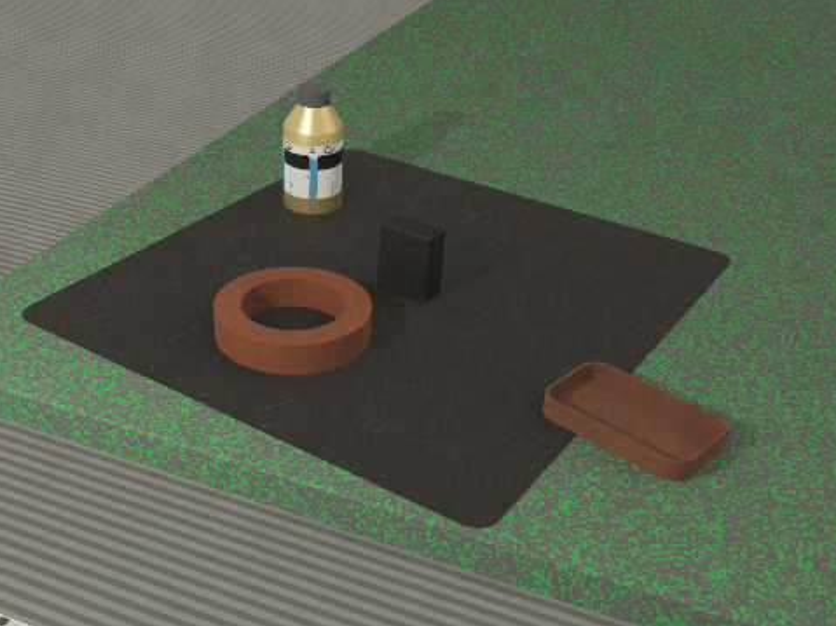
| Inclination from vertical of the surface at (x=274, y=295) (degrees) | 0° |
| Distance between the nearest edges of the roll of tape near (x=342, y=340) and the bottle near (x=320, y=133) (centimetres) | 14.7 cm |
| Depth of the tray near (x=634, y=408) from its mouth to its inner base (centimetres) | 1.3 cm |
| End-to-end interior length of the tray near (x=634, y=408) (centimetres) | 10.2 cm |
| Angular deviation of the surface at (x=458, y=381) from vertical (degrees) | 90° |
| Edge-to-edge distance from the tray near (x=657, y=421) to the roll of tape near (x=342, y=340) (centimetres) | 13.5 cm |
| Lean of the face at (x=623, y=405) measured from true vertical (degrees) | 90° |
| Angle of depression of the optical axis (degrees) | 30° |
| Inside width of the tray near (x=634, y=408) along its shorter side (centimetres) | 6.1 cm |
